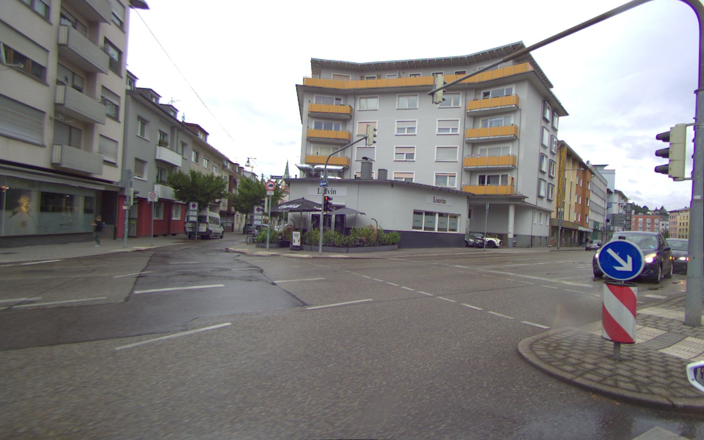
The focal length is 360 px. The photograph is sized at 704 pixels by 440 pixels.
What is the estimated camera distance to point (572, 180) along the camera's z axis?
5457 cm

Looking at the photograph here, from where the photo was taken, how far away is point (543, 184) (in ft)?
137

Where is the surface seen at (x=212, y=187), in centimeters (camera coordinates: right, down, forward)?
(-1193, -284, 3035)

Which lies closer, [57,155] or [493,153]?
[57,155]

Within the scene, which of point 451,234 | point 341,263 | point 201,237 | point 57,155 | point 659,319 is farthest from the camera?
point 201,237

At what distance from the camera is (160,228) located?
106 feet

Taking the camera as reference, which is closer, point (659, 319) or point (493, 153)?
point (659, 319)

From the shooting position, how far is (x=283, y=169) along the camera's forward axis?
25.9m

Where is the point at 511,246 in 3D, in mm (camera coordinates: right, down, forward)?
(15020, 2190, 34634)

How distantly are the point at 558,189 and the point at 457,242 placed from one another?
25278mm

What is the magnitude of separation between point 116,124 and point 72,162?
591 centimetres

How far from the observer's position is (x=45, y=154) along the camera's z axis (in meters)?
17.7

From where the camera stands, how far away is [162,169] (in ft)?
107

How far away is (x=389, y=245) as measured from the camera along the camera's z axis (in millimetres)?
23110

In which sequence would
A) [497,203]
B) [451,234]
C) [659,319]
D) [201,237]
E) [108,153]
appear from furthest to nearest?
[497,203]
[201,237]
[451,234]
[108,153]
[659,319]

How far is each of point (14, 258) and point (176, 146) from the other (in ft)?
75.5

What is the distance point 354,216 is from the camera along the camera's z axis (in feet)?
79.5

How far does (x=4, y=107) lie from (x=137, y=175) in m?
12.4

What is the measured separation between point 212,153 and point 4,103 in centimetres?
3263

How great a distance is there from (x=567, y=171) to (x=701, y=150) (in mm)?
52530

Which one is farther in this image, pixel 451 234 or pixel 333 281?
pixel 451 234

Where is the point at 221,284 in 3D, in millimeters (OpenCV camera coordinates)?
(-3191, 1415, 8640)

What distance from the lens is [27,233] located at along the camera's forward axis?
17.4 meters
